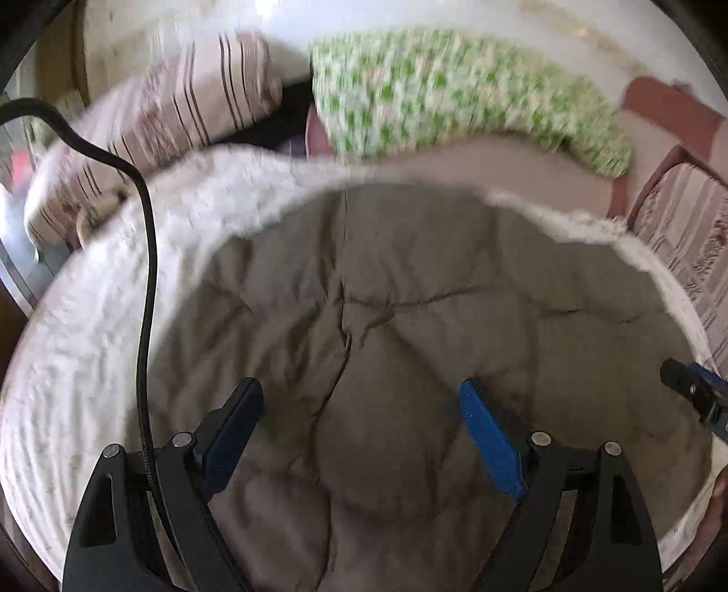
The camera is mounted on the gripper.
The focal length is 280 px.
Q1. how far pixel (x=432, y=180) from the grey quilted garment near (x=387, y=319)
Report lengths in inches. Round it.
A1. 16

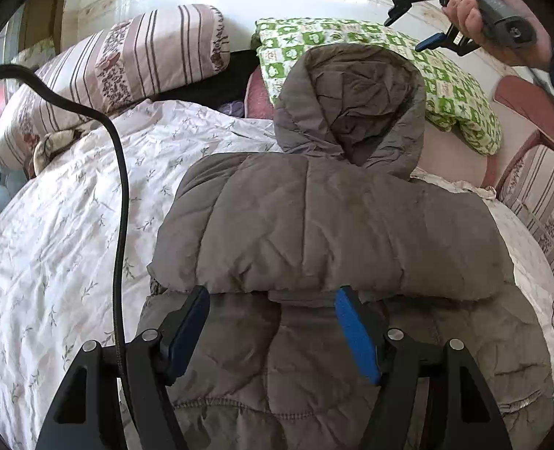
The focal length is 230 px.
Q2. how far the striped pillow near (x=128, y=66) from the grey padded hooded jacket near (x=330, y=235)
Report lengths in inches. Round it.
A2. 20

